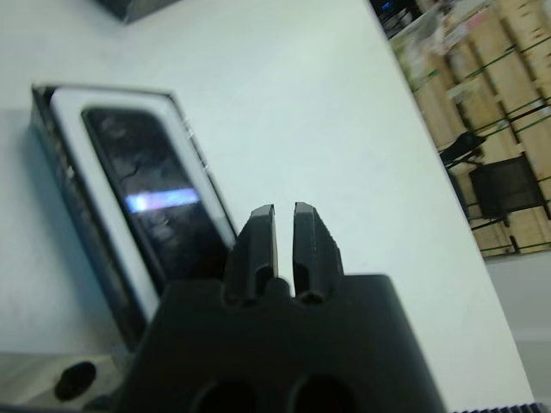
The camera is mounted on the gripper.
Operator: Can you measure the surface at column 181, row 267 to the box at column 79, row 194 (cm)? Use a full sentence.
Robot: The segment joining the surface at column 181, row 267 and the box at column 79, row 194 has a length of 3.9 cm.
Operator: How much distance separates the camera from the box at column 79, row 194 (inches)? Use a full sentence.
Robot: The box at column 79, row 194 has a depth from the camera of 3.1 in.
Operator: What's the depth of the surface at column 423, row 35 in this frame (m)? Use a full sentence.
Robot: In this image, the depth of the surface at column 423, row 35 is roughly 2.006 m.
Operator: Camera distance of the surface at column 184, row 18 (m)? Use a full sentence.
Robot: The camera is separated from the surface at column 184, row 18 by 0.159 m.
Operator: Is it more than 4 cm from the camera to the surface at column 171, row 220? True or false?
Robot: True
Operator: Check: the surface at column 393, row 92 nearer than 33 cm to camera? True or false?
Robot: False
